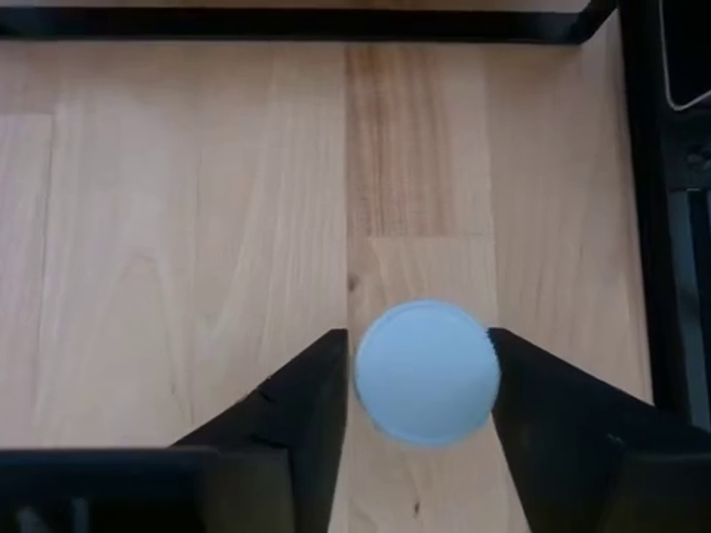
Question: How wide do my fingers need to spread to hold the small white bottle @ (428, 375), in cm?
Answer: 2.7 centimeters

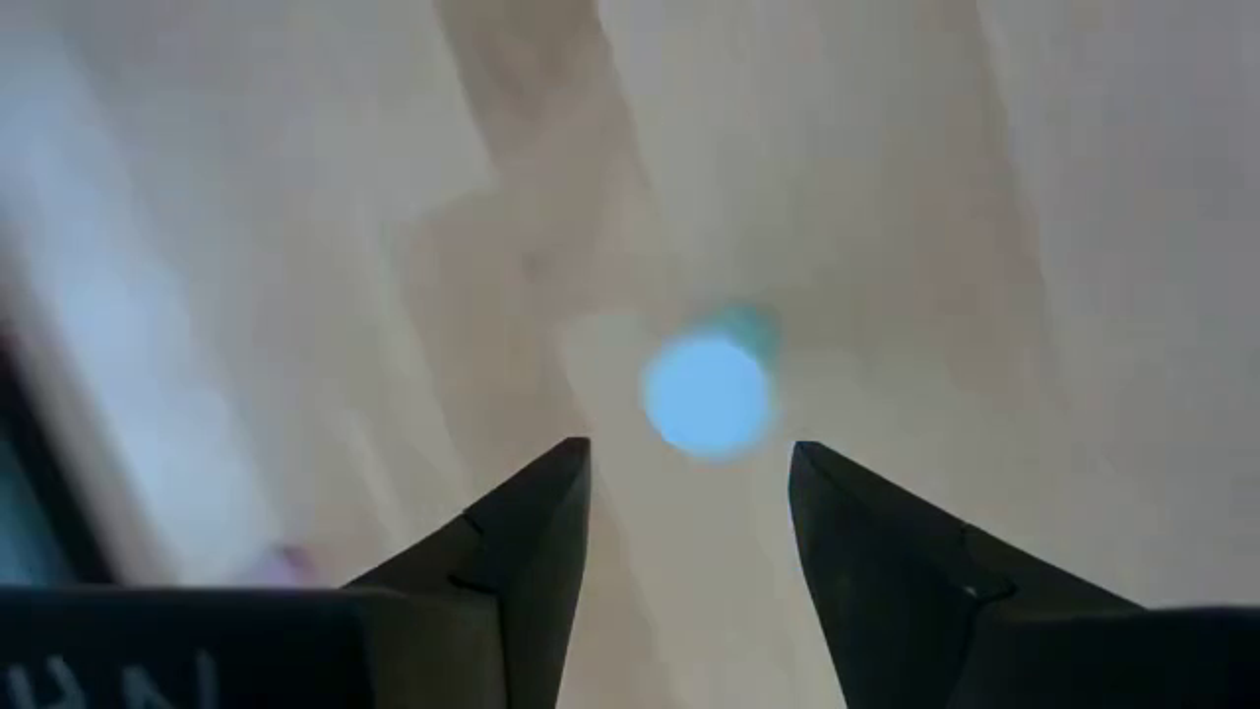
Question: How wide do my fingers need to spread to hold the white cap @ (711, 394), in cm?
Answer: 2.8 centimeters

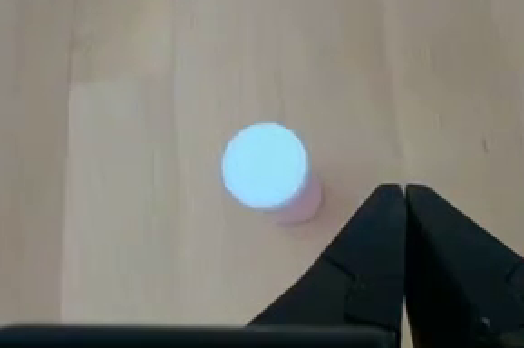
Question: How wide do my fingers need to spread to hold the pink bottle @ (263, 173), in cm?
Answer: 2.8 centimeters

